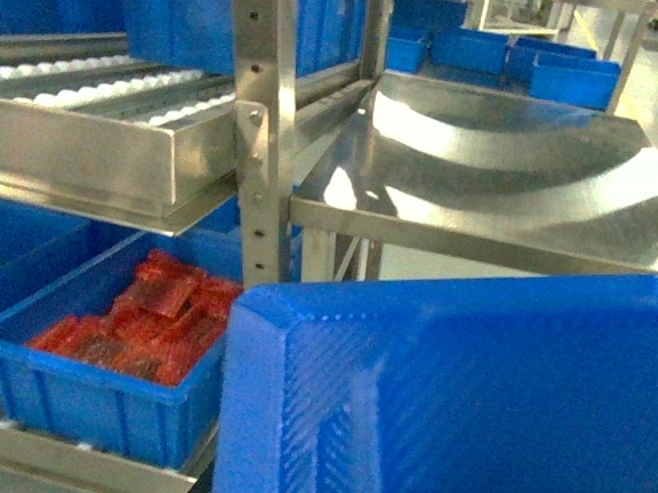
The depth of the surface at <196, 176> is 21.6 inches.
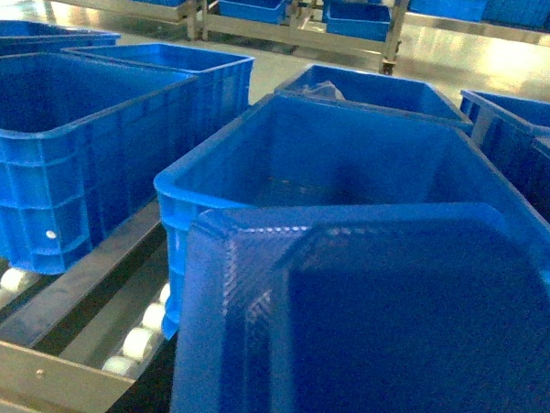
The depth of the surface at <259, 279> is 4.4 inches.
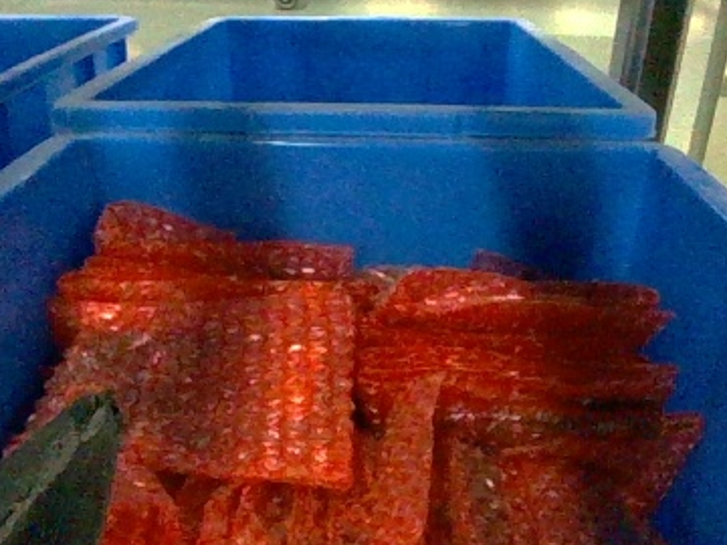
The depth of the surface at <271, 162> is 18.2 inches.
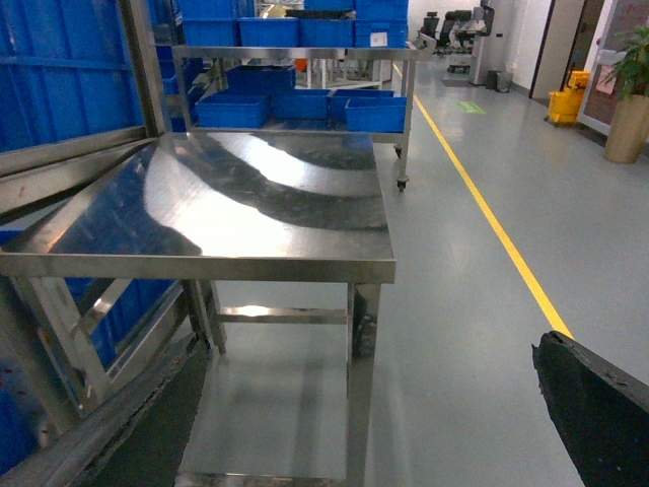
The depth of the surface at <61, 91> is 31.9 inches.
